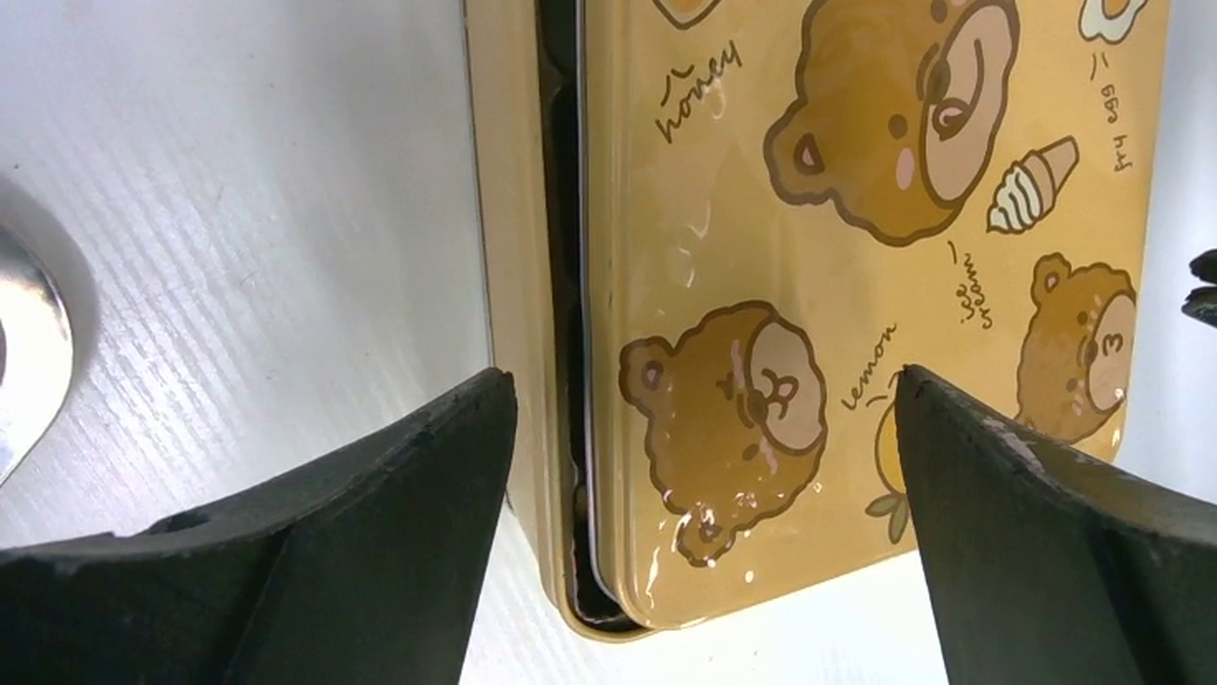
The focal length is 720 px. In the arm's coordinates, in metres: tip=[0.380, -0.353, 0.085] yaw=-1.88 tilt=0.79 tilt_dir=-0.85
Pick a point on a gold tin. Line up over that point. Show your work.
Gold tin: pixel (859, 63)
Where the gripper would land: (686, 368)
Error right in the picture ≈ 0.044 m
Error up in the picture ≈ 0.066 m
Picture right, in the arm's axes = (cos(yaw), sin(yaw)) = (cos(-1.88), sin(-1.88)) = (-0.304, -0.953)
Picture up, in the arm's axes = (-sin(yaw), cos(yaw)) = (0.953, -0.304)
Move = error right · picture right + error up · picture up = 0.044 · (-0.304, -0.953) + 0.066 · (0.953, -0.304) = (0.050, -0.062) m
New position = tip + move = (0.380, -0.353) + (0.050, -0.062) = (0.430, -0.415) m
Length of the move = √(0.050² + (-0.062)²) = 0.080 m
Lined up before the move (within 0.02 m)? 0.080 ≥ 0.02, so no
